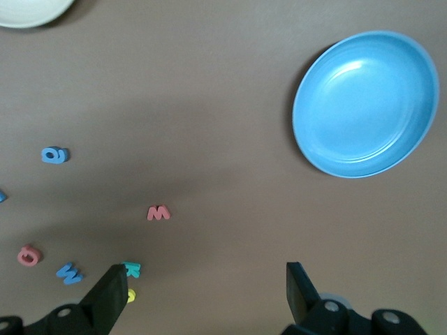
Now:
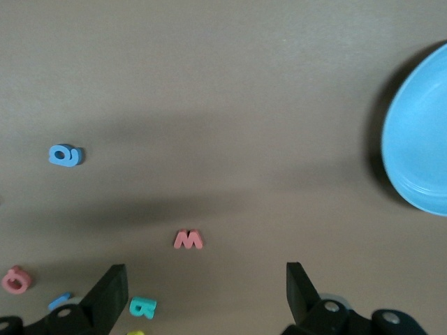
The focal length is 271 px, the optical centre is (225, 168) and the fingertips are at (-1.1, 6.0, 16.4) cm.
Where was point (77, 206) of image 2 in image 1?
[69, 194]
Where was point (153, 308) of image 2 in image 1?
[138, 269]
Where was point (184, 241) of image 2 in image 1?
[155, 214]
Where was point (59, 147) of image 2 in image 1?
[49, 149]
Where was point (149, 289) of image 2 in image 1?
[133, 254]
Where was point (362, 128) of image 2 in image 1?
[280, 115]
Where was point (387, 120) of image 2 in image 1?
[294, 108]
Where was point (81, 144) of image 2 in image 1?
[66, 145]
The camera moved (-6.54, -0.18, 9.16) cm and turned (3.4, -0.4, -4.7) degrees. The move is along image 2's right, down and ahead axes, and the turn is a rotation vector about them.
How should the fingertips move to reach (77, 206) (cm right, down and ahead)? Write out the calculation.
Same point in image 1: (69, 194)
Lens distortion: small
Corrected for the turn = (69, 194) rotated by (-3.4, 0.4, 4.7) degrees = (68, 197)
Shift in x = 68 - 77 = -9 px, too small to triangulate
Depth ≈ 33.1 cm
Right of the camera = (x - centre x) · depth / focal length = (77 - 225) · 33.1 / 271 = -18.1 cm
Down from the camera = (y - centre y) · depth / focal length = (206 - 168) · 33.1 / 271 = 4.6 cm
Offset = (right, down, depth) - fingertips = (-18.1, 4.6, 33.1) - (-1.1, 6.0, 16.4) = (-17.0, -1.4, 16.7) cm
Between the fingers? no
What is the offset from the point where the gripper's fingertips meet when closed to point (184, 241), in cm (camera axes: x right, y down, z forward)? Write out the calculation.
Same point in image 1: (155, 214)
Lens distortion: small
Corrected for the turn = (155, 214) rotated by (-3.4, 0.4, 4.7) degrees = (152, 225)
Shift in x = 152 - 184 = -32 px
Pixels from centre = 152 - 225 = -73 px
Depth = (focal length · move right - pixels from centre · move ahead) / shift = (271 · (-6.54) - (-73) · 9.16) / (-32) = (-1772.34 - (-668.68)) / (-32) = -1103.66 / (-32) = 34.5 cm
Right of the camera = (x - centre x) · depth / focal length = (184 - 225) · 34.5 / 271 = -5.2 cm
Down from the camera = (y - centre y) · depth / focal length = (241 - 168) · 34.5 / 271 = 9.3 cm
Offset = (right, down, depth) - fingertips = (-5.2, 9.3, 34.5) - (-1.1, 6.0, 16.4) = (-4.1, 3.3, 18.1) cm
Between the fingers? no
